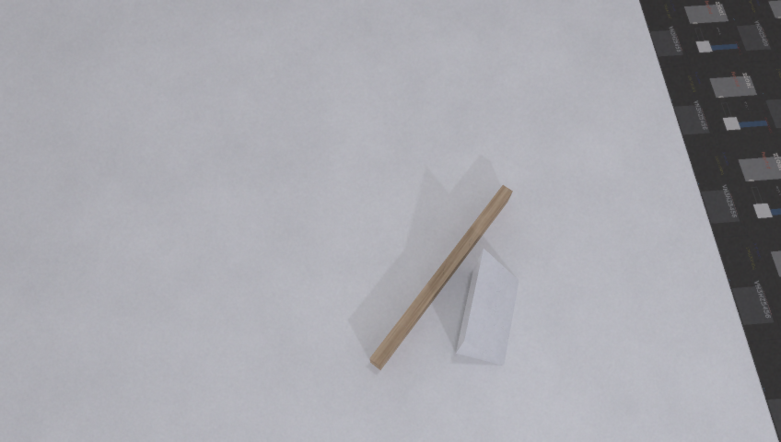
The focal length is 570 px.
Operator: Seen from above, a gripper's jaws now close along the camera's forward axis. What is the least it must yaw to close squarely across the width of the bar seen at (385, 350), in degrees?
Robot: 53
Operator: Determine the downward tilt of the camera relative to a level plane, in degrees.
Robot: 68
